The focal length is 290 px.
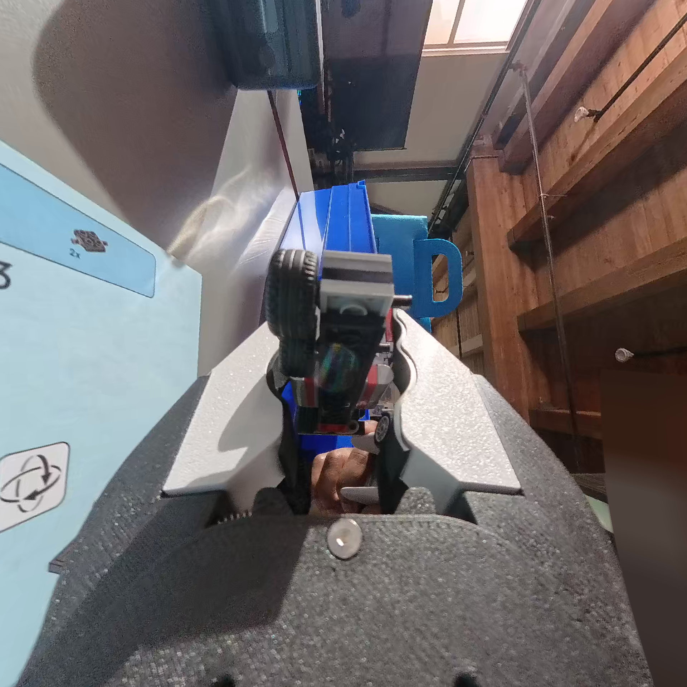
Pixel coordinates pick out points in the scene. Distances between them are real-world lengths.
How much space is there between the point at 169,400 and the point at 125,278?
5.2 centimetres

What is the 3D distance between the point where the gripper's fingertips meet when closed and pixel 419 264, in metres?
0.559

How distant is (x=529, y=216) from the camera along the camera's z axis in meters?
3.606

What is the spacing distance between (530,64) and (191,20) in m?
5.092

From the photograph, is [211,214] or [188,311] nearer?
[188,311]

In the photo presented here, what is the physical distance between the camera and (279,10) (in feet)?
0.522

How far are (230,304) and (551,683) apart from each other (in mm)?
191

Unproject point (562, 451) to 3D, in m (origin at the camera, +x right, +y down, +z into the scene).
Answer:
(2.662, 1.310, 3.500)

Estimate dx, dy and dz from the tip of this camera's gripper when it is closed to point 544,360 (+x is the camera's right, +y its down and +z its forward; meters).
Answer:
(2.675, 0.242, 3.678)

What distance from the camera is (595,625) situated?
0.143 ft

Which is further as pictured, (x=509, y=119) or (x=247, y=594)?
(x=509, y=119)

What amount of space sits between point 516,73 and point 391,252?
467.5 cm

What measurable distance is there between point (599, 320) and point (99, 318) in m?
3.993

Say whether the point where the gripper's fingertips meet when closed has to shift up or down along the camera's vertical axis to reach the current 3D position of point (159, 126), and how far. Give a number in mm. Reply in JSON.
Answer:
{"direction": "up", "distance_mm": 72}

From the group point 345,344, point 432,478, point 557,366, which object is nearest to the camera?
point 432,478

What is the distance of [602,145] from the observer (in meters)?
2.563

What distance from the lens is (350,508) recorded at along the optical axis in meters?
0.222

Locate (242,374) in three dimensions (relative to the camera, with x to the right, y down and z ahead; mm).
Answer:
(-32, 10, 93)

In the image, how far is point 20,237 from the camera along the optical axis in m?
0.067

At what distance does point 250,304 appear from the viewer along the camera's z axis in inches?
8.81

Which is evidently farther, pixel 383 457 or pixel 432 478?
pixel 383 457

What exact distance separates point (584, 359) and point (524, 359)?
71.1 centimetres

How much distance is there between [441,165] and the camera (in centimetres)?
495.3

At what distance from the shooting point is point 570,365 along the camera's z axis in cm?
336.3

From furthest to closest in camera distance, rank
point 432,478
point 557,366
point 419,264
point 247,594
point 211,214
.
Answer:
1. point 557,366
2. point 419,264
3. point 211,214
4. point 432,478
5. point 247,594

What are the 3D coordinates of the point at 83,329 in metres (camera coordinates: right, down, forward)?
(-0.074, -0.004, 0.082)

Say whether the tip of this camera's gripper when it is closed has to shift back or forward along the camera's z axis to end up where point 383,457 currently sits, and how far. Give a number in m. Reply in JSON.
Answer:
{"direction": "forward", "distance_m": 0.019}
